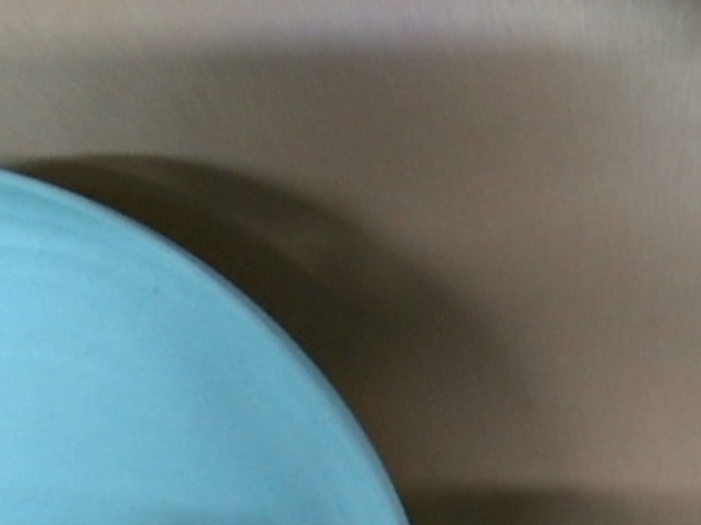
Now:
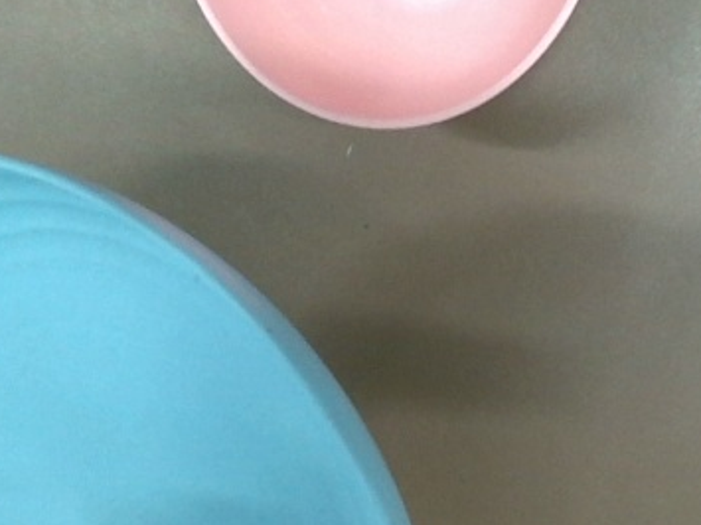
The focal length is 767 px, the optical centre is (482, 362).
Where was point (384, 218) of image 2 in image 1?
out of view
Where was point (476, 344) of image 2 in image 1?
out of view
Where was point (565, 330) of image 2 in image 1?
out of view
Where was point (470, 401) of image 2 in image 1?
out of view
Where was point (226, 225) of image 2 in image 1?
out of view
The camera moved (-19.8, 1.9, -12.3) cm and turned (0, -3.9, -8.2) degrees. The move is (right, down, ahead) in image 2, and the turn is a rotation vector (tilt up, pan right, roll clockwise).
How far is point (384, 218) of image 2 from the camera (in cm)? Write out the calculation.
Match in image 1: out of view, so can't triangulate
Depth by eye ≈ 31.4 cm
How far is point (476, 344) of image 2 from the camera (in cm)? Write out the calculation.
Match in image 1: out of view, so can't triangulate
Depth by eye ≈ 32.4 cm
